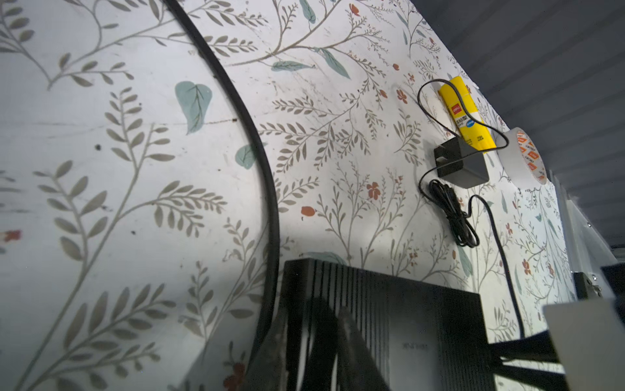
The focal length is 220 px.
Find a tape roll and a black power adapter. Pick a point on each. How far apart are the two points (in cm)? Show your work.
Tape roll: pixel (522, 155), depth: about 31.2 cm
Black power adapter: pixel (462, 165), depth: about 21.1 cm
Difference across the image: about 15.7 cm
Depth difference = 31.2 - 21.1 = 10.1 cm
Total distance = sqrt(difference across the image^2 + depth difference^2) = sqrt(15.7^2 + 10.1^2) = 18.7 cm
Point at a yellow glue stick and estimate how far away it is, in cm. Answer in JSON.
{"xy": [479, 136], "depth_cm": 26.9}
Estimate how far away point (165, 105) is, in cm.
11.5
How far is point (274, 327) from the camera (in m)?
0.08
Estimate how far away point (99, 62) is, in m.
0.11
